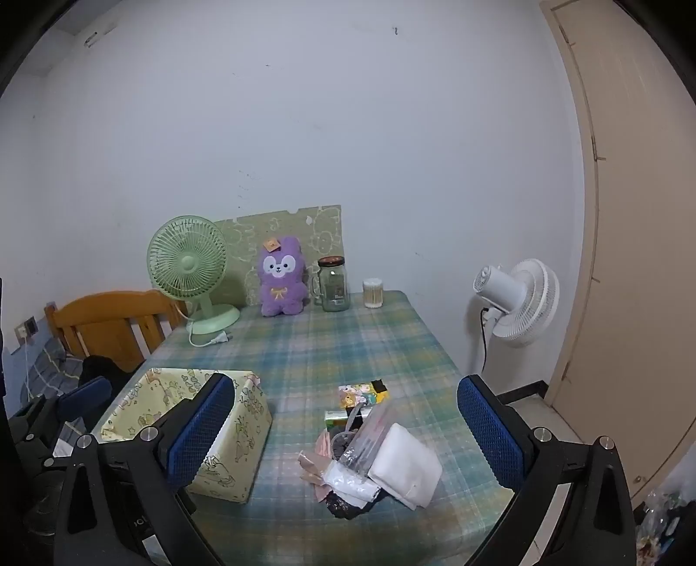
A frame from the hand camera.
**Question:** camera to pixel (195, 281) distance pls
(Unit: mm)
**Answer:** 595 mm

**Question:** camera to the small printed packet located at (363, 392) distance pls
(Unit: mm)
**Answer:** 395 mm

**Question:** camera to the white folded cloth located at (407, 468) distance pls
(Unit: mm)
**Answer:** 234 mm

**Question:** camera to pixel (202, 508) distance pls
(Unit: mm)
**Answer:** 219 mm

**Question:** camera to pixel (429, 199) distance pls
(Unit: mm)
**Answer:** 770 mm

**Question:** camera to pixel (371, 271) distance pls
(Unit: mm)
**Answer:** 840 mm

